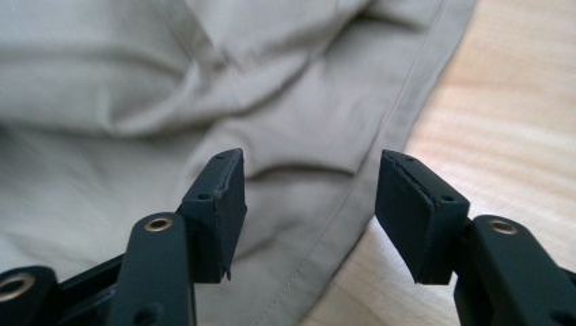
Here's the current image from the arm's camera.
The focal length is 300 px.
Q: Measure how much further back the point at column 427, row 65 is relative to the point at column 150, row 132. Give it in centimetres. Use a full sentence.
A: Along the viewing axis, the point at column 427, row 65 lies beyond the point at column 150, row 132 by 2.6 cm.
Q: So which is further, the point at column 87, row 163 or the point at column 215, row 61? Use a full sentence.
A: Between the point at column 87, row 163 and the point at column 215, row 61, the more distant from the lens is the point at column 215, row 61.
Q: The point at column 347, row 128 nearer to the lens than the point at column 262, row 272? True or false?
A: False
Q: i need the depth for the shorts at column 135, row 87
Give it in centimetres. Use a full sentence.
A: The distance from the camera to the shorts at column 135, row 87 comes out to 12.3 cm.
